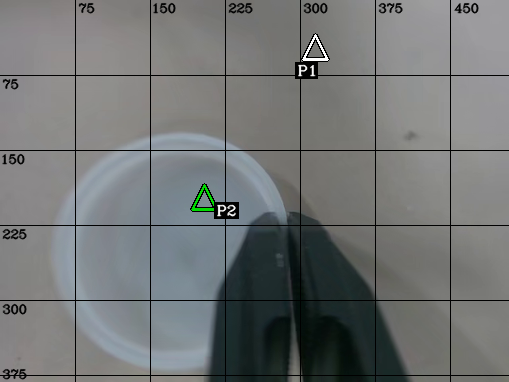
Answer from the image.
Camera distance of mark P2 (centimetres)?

around 10.4 cm

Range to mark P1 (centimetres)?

around 11.5 cm

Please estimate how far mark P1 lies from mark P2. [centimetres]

around 6.9 cm

